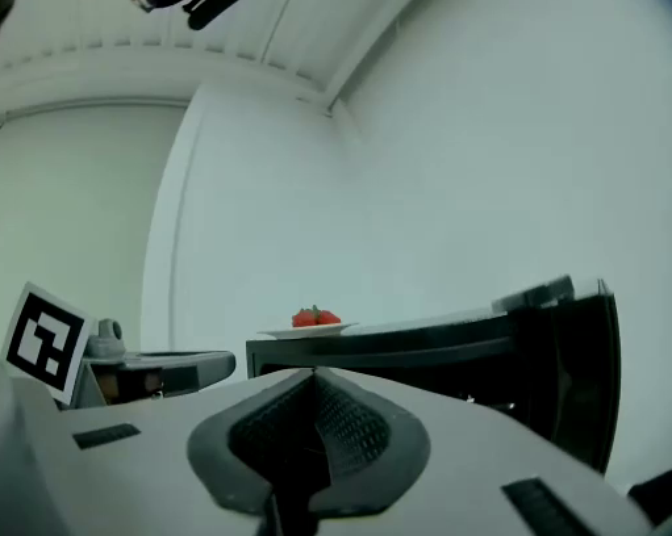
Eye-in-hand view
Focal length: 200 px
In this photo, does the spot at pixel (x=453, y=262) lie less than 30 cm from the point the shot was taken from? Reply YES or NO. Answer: NO
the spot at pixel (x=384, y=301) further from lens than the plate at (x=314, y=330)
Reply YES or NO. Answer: YES
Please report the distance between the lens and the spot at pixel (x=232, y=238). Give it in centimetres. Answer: 72.2 cm
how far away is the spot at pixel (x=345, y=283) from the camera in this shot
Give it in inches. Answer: 37.3 in
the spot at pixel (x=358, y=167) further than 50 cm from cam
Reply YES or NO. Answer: YES
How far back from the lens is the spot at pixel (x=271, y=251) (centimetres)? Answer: 79.7 cm
